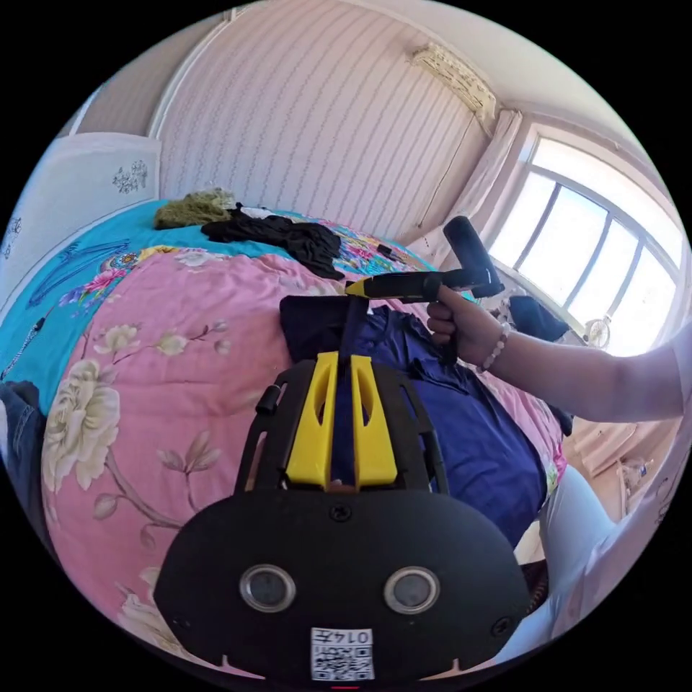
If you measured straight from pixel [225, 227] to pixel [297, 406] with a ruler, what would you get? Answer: About 80.2 cm.
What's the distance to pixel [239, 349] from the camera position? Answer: Close to 26.9 cm.
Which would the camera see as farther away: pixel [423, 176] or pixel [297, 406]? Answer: Pixel [423, 176], it's more distant.
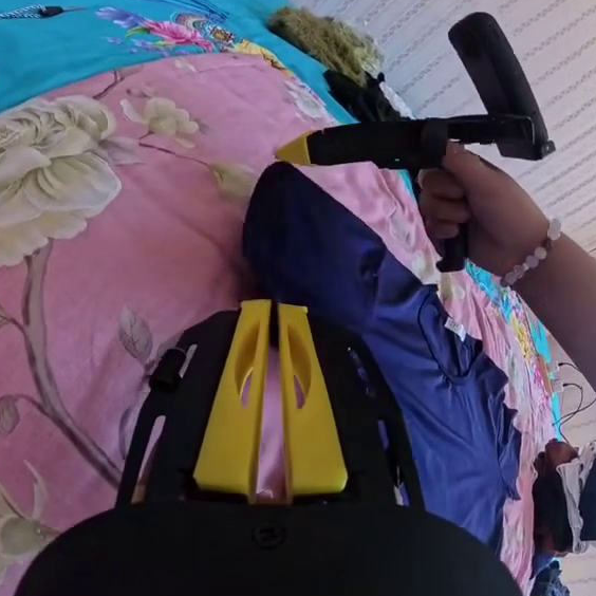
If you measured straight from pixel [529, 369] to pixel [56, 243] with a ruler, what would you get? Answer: About 123.6 cm.
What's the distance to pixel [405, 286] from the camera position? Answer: Close to 37.0 cm.
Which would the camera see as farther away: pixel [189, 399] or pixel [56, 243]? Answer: Pixel [56, 243], it's more distant.
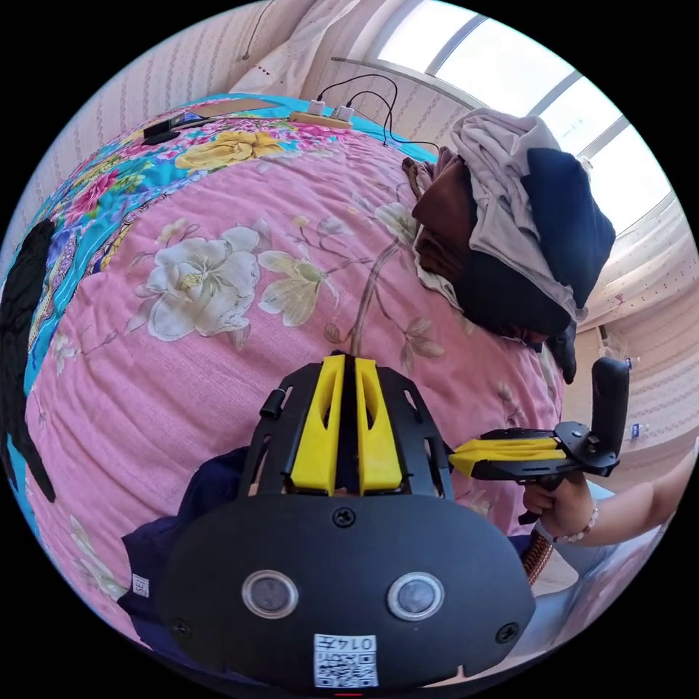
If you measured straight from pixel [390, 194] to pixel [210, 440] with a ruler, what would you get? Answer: About 38.2 cm.
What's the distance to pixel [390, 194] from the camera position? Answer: Close to 26.1 cm.
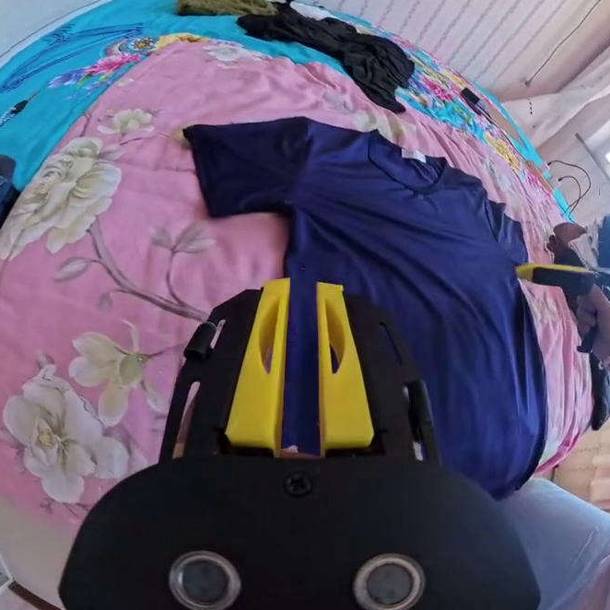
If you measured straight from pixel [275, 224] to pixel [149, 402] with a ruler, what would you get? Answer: About 21.4 cm.
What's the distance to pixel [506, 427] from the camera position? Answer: Close to 29.3 cm.
